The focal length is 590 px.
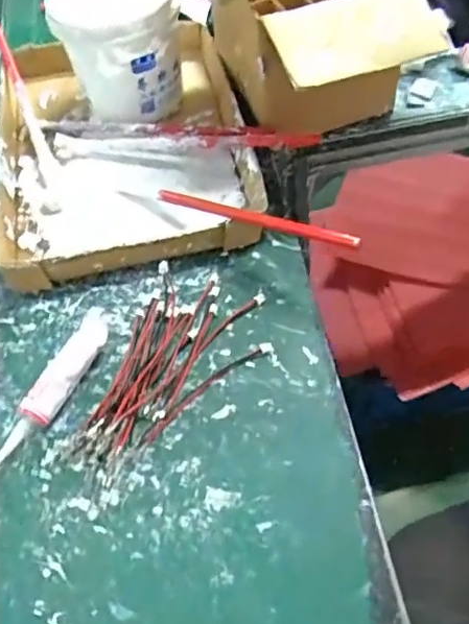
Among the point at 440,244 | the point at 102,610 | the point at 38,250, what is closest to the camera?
the point at 102,610

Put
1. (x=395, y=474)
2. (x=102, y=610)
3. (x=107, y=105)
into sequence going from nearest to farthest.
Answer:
(x=102, y=610), (x=107, y=105), (x=395, y=474)

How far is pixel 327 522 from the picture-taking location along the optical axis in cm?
40.1

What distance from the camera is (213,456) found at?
1.404 ft

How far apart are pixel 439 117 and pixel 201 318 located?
1.051 ft

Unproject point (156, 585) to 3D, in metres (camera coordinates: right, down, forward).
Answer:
(-0.050, 0.175, 0.387)

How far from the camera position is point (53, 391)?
44.6 cm

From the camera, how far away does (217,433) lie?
43.6cm

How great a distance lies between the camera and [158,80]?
1.923 ft

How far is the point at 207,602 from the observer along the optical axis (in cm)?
38.0

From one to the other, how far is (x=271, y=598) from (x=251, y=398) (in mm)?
135

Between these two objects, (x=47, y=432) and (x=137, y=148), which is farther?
(x=137, y=148)

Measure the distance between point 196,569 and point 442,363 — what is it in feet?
2.147

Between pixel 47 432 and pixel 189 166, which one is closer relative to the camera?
pixel 47 432

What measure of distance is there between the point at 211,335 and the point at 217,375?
1.41 inches

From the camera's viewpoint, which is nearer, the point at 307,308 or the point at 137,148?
the point at 307,308

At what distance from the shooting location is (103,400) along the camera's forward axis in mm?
452

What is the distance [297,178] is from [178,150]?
142mm

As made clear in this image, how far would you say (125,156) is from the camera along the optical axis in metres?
0.595

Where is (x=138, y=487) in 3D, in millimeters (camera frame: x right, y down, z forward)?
(-67, 123, 421)

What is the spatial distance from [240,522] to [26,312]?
25.1cm

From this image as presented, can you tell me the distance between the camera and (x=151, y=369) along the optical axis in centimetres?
45.1

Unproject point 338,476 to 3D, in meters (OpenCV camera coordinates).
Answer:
(0.073, 0.114, 0.414)
